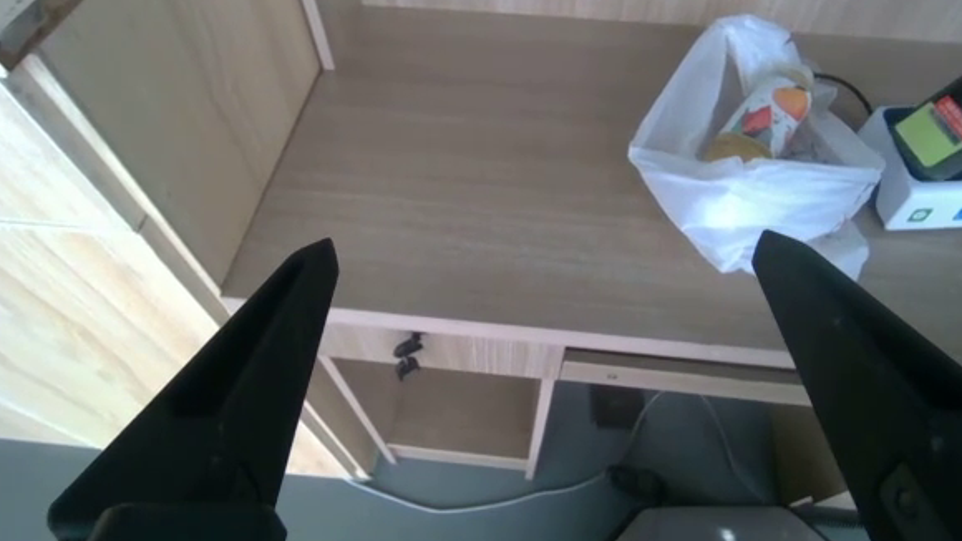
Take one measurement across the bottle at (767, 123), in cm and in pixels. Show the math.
Real size: about 5.7 cm
Edges: (743, 104), (788, 140)
Size in pixels = sqrt((788 - 743)^2 + (140 - 104)^2) = 58 px
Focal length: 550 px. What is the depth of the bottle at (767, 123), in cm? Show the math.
Depth = focal length * real size / size in pixels = 550 * 5.7 / 58 = 54.1 cm
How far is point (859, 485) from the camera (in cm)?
9.3
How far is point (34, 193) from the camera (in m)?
0.354
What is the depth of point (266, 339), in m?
0.097
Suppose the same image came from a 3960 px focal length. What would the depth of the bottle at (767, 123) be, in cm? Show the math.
Depth = focal length * real size / size in pixels = 3960 * 5.7 / 58 = 389.2 cm
